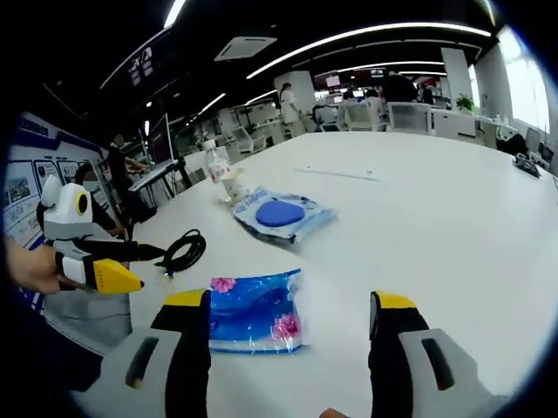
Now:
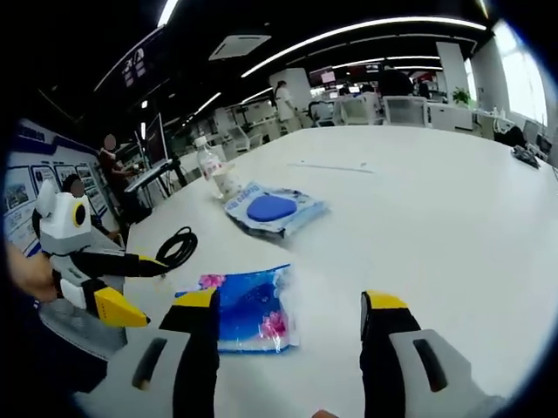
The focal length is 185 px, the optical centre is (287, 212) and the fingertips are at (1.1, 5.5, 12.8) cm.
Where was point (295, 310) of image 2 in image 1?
[305, 313]
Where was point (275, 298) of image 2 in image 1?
[289, 301]
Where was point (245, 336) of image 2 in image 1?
[257, 337]
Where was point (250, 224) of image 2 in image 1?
[260, 229]
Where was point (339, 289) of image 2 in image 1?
[347, 294]
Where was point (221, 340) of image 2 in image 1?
[231, 340]
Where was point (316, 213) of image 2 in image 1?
[324, 220]
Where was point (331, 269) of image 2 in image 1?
[340, 275]
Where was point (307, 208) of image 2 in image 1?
[315, 215]
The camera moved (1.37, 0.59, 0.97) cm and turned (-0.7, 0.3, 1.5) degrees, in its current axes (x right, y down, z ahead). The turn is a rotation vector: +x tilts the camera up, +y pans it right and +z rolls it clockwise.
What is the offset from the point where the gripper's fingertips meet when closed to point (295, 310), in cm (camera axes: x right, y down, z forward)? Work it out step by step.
In image 1: (305, 313)
Lens distortion: too large to triangulate
Depth by eye ≈ 17.0 cm
Right of the camera ≈ 0.7 cm
Down from the camera ≈ 10.1 cm
Offset = (right, down, depth) - fingertips = (0.7, 10.1, 17.0) - (1.1, 5.5, 12.8) = (-0.4, 4.6, 4.2) cm
Would the fingertips close on that exact spot? no
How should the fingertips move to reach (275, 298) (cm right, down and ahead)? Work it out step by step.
In image 1: (289, 301)
Lens distortion: too large to triangulate
Depth by eye ≈ 16.4 cm
Right of the camera ≈ -1.1 cm
Down from the camera ≈ 8.3 cm
Offset = (right, down, depth) - fingertips = (-1.1, 8.3, 16.4) - (1.1, 5.5, 12.8) = (-2.2, 2.8, 3.6) cm
Would the fingertips close on that exact spot? no
